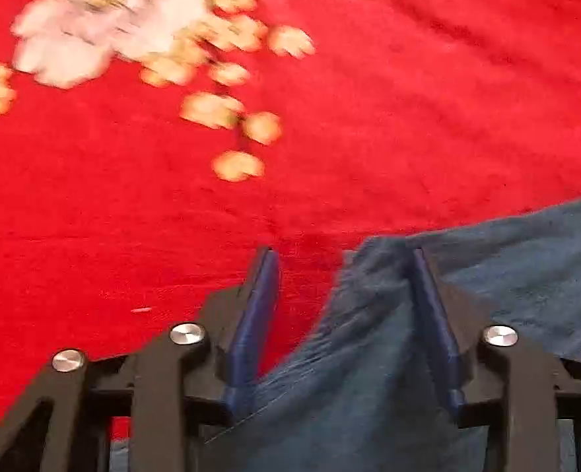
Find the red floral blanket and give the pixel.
[342, 110]
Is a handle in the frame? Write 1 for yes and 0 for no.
0
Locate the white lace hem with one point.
I can't find the white lace hem in this picture.
